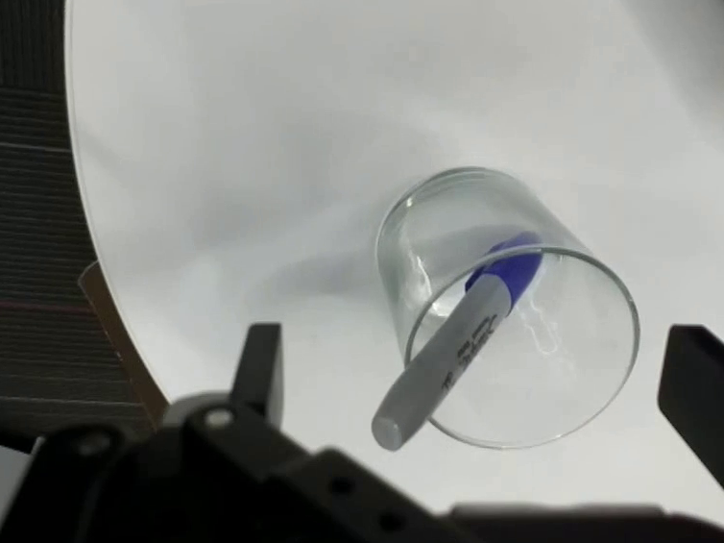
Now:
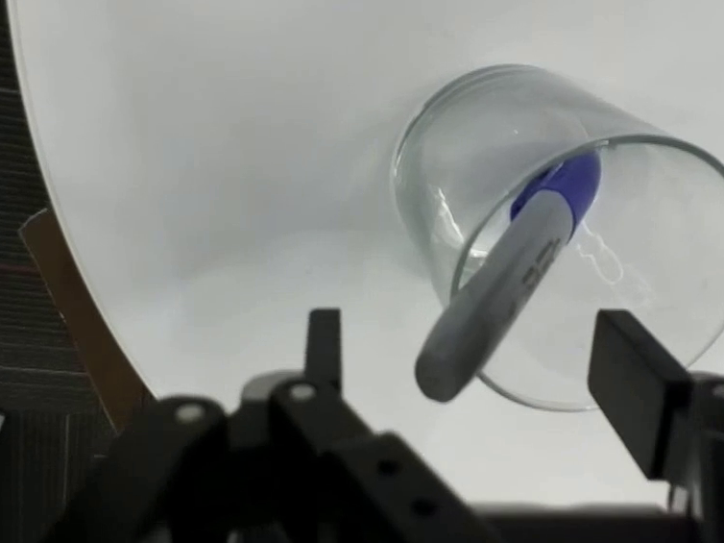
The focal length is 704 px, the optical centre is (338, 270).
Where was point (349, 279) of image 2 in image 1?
[339, 334]
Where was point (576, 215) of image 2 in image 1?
[514, 295]
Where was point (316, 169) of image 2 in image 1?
[312, 254]
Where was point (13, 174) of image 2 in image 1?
[69, 225]
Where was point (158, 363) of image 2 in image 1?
hidden
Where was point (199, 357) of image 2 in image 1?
hidden
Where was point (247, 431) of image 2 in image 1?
on the gripper
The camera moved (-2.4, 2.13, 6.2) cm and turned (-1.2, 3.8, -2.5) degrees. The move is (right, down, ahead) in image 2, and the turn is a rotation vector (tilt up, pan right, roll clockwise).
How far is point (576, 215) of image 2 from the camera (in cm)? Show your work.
Match in image 1: (514, 295)
Lens distortion: small
Without the rotation = (514, 295) rotated by (1.2, -3.8, 2.5) degrees = (464, 287)
Shift in x = 464 - 576 = -112 px
Pixels from centre = 464 - 338 = 126 px
Depth = (focal length · move right - pixels from centre · move ahead) / shift = (704 · (-2.4) - 126 · 6.2) / (-112) = (-1689.6 - 781.2) / (-112) = -2470.8 / (-112) = 22.1 cm
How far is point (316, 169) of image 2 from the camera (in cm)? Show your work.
Match in image 1: (312, 254)
Lens distortion: small
Without the rotation = (312, 254) rotated by (1.2, -3.8, 2.5) degrees = (266, 237)
Shift in y = 237 - 169 = 68 px
Pixels from centre = 237 - 270 = -33 px
Depth = (focal length · move down - pixels from centre · move ahead) / shift = (704 · 2.13 - (-33) · 6.2) / 68 = (1499.52 - (-204.6)) / 68 = 1704.12 / 68 = 25.1 cm
